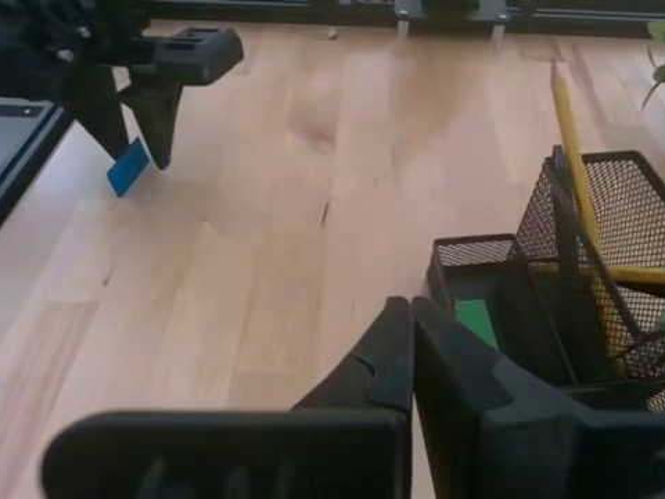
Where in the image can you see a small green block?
(480, 322)

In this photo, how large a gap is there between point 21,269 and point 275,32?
346mm

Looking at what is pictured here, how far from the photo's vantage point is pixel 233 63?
29.5 cm

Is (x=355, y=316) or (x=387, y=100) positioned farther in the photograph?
(x=387, y=100)

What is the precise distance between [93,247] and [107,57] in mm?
125

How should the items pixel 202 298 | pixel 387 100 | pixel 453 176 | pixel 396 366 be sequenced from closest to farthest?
1. pixel 396 366
2. pixel 202 298
3. pixel 453 176
4. pixel 387 100

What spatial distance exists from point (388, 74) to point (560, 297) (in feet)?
0.985

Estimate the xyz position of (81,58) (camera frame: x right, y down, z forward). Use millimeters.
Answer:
(-148, -113, 277)

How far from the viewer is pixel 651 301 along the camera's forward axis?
0.199m

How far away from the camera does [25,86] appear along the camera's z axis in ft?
0.856

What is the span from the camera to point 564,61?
0.454m

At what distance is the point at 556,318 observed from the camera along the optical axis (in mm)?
236

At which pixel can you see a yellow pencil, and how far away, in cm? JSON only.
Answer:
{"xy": [567, 139], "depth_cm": 21.5}

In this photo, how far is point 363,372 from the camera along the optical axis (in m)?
0.068

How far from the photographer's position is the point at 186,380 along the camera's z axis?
0.853 feet

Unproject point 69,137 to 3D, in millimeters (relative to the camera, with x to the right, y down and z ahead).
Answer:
(-221, -94, 398)

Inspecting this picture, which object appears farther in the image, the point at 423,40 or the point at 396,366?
the point at 423,40

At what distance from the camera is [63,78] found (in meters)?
0.263

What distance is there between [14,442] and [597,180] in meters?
0.329
